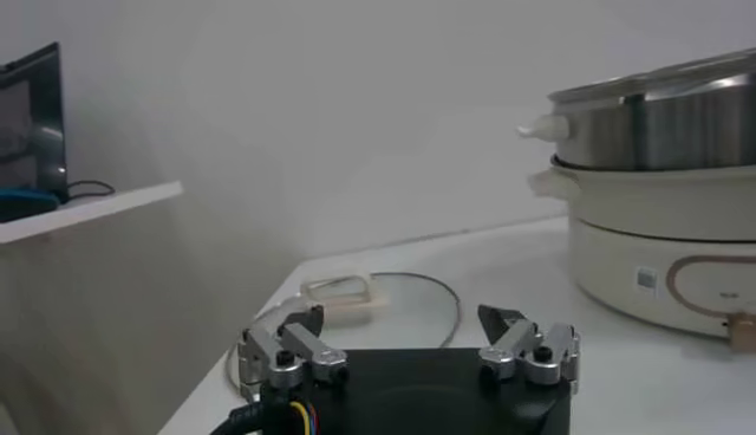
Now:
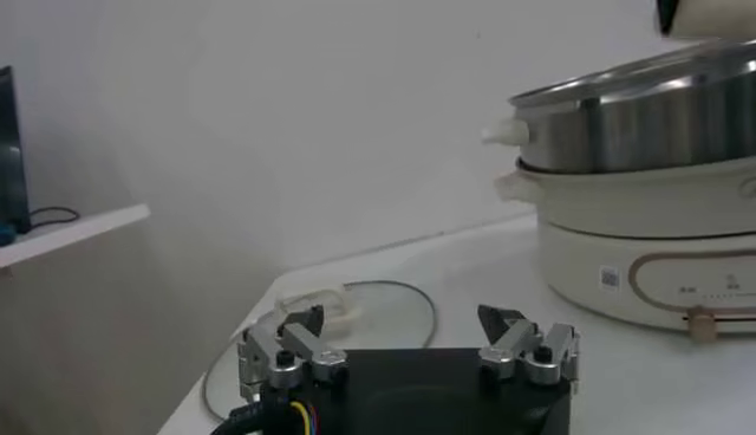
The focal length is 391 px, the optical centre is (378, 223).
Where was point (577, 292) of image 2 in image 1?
[608, 293]
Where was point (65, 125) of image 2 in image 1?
[103, 104]
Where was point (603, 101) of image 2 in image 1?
[648, 97]
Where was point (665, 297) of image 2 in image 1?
[704, 301]
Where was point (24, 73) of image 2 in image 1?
[68, 49]
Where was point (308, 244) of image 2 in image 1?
[331, 233]
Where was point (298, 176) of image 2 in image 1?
[325, 165]
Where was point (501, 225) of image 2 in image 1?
[526, 226]
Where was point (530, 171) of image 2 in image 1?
[567, 168]
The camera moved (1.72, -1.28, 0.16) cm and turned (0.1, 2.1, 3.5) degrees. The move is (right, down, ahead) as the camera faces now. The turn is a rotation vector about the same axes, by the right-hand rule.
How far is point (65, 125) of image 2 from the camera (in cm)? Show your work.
In image 1: (103, 104)
Lens distortion: small
Corrected for the turn = (103, 104) rotated by (-0.1, -2.1, -3.5) degrees = (74, 119)
Disparity in x = 74 - 65 = 9 px, too small to triangulate
Depth ≈ 71.5 cm
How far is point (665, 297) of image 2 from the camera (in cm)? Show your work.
In image 1: (704, 301)
Lens distortion: small
Corrected for the turn = (704, 301) rotated by (-0.1, -2.1, -3.5) degrees = (685, 280)
Disparity in x = 685 - 665 = 20 px
Pixels from centre = 685 - 378 = 307 px
Depth = (focal length * move right - pixels from centre * move ahead) / disparity = (391 * 1.72 - 307 * 0.16) / 20 = (672.52 - 49.12) / 20 = 623.4 / 20 = 31.2 cm
